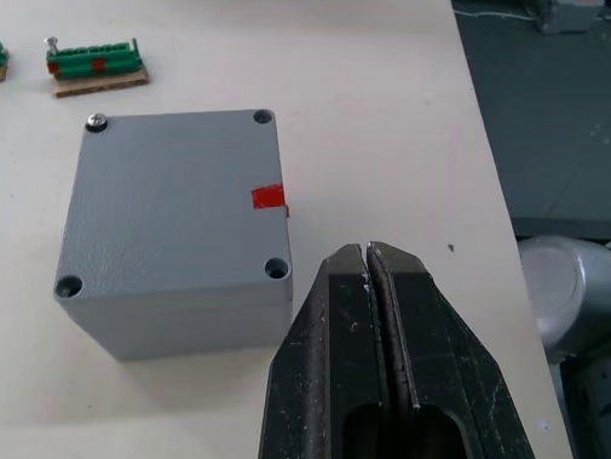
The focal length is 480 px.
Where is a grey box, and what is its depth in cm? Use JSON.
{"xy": [176, 264], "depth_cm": 14.8}
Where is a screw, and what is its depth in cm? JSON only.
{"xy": [97, 121], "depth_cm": 17.6}
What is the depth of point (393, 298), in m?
0.07
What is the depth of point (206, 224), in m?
0.16
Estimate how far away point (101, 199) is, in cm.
15.9
